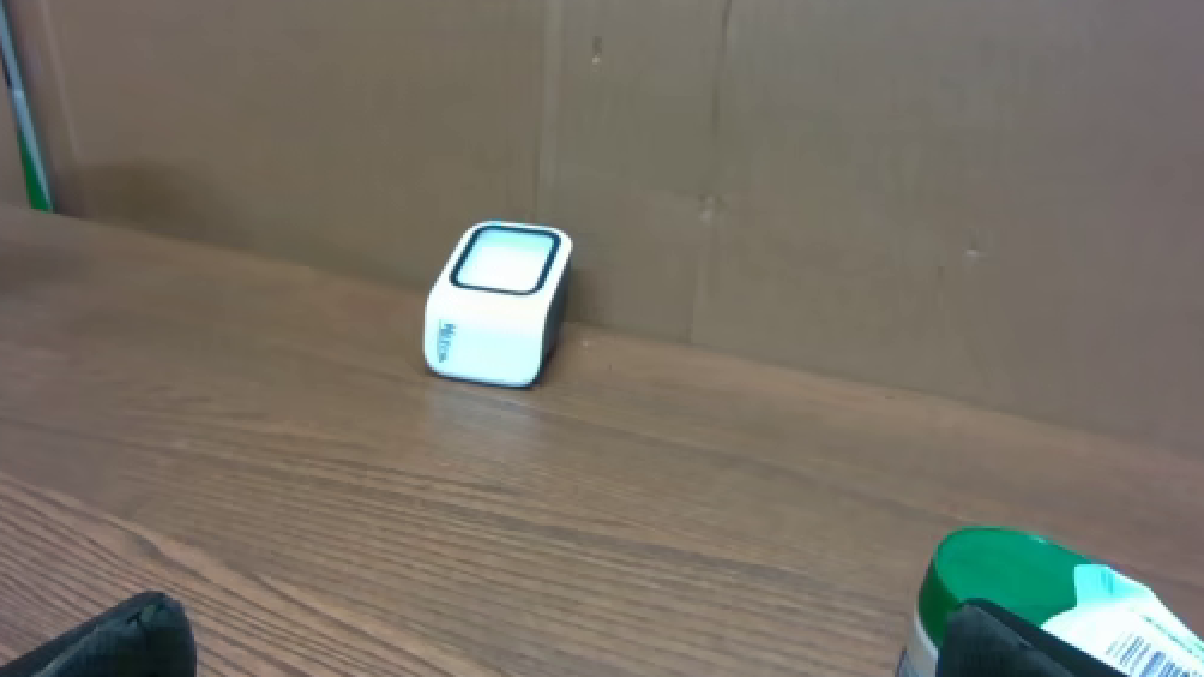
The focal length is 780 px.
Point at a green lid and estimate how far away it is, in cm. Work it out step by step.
Pixel: (996, 565)
Edge pixels: (919, 593), (1088, 557)
Size in the image = √((1088 - 919)² + (593 - 557)²) = 173 px
Physical size ≈ 6.3 cm
Depth = focal length · physical size / size in the image = 780 · 6.3 / 173 = 28.4 cm
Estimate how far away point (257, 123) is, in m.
0.791
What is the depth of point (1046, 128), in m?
0.504
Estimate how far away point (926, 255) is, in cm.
56.3
